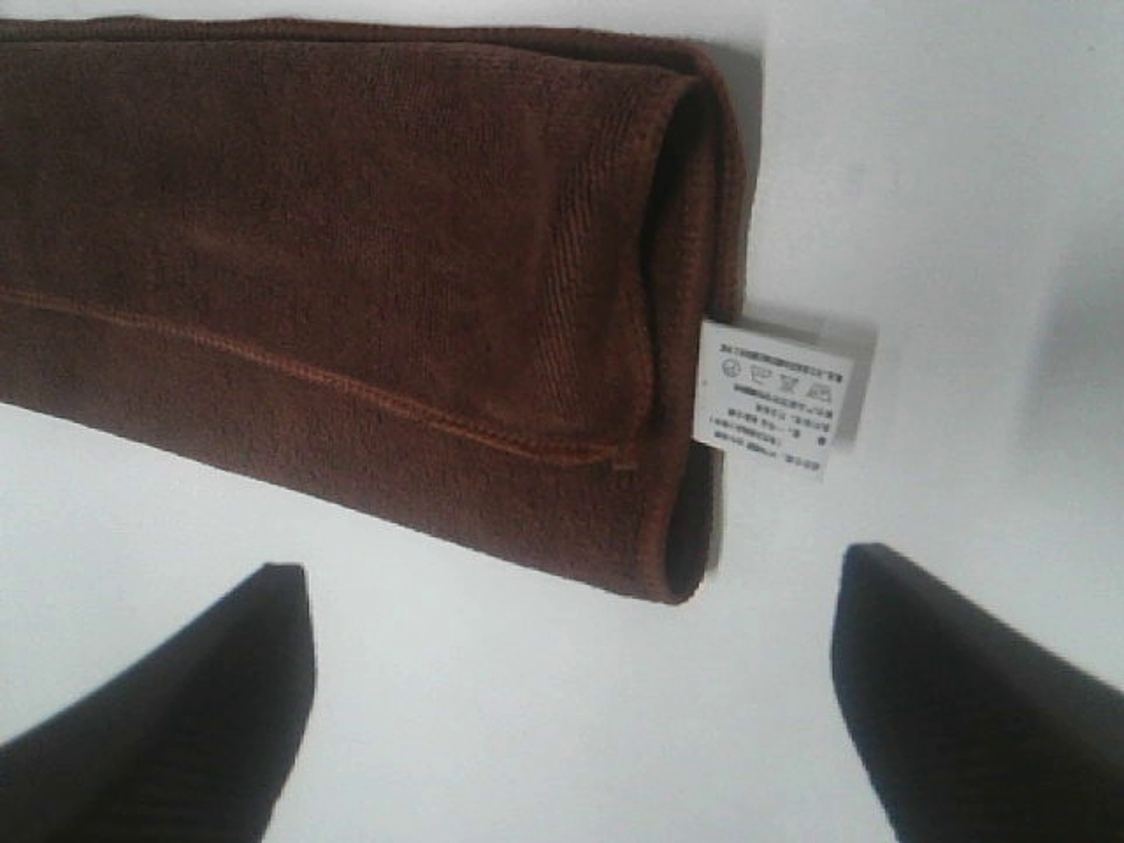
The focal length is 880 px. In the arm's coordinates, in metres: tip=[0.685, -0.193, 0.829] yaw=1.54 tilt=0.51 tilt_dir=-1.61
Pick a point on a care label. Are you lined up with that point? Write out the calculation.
Care label: at (782, 385)
Where the gripper would land: (726, 437)
Gap right in the image ≈ 0.011 m
Gap up in the image ≈ 0.014 m
Image right, in the arm's axes = (cos(yaw), sin(yaw)) = (cos(1.54), sin(1.54)) = (0.031, 1.000)
Image up, in the arm's axes = (-sin(yaw), cos(yaw)) = (-1.000, 0.031)
Move = gap right × image right + gap up × image up = 0.011 × (0.031, 1.000) + 0.014 × (-1.000, 0.031) = (-0.014, 0.011) m
Goal = tip + move = (0.685, -0.193) + (-0.014, 0.011) = (0.671, -0.182) m
Length of the move = √((-0.014)² + 0.011²) = 0.018 m
Lined up (within 0.02 m)? 0.018 < 0.02, so yes
